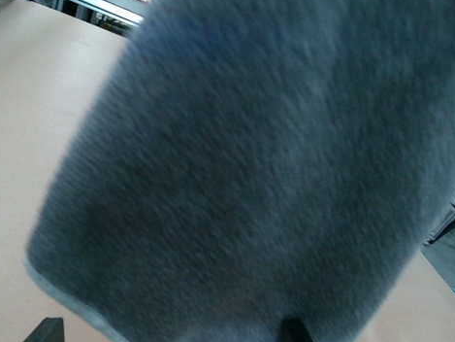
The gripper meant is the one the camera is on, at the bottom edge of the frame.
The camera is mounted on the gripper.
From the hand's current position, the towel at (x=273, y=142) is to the right.
